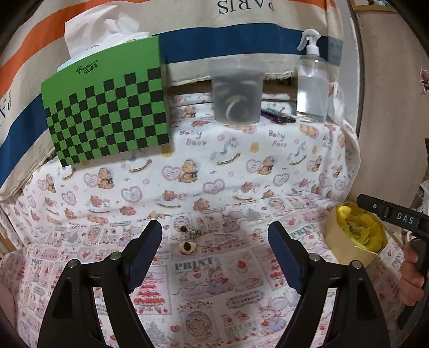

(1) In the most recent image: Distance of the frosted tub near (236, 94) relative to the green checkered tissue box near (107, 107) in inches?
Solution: 6.9 in.
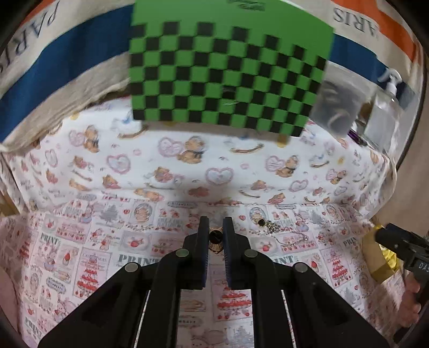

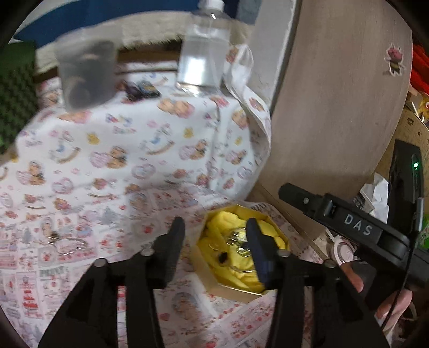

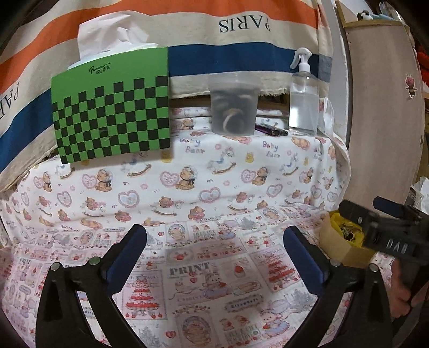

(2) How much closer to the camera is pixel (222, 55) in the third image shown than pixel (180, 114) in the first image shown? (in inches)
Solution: 3.7 in.
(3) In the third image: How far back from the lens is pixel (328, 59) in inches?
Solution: 5.7 in.
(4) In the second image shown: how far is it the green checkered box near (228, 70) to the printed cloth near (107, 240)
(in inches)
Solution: 9.2 in.
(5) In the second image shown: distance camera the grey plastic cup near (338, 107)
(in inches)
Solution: 7.0 in.
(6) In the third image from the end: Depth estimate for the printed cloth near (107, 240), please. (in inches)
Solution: 6.8 in.
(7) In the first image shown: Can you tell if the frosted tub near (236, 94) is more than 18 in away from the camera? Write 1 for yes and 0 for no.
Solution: 0
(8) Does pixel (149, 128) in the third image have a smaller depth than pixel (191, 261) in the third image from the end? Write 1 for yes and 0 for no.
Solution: 0
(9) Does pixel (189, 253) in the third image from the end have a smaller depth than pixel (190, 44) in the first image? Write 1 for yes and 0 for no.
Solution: 1
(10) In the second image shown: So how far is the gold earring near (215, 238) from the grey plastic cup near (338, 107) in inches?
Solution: 9.7 in.
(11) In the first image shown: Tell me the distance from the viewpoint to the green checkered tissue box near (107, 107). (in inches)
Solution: 5.7 in.
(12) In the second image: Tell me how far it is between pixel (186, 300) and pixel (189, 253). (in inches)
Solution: 4.5 in.
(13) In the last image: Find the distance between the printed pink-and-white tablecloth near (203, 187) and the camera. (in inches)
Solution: 10.3 in.
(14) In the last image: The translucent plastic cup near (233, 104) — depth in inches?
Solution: 9.5 in.
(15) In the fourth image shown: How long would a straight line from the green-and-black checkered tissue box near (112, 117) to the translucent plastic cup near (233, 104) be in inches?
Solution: 7.0 in.
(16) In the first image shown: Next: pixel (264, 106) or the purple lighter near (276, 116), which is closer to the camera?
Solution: The purple lighter near (276, 116).
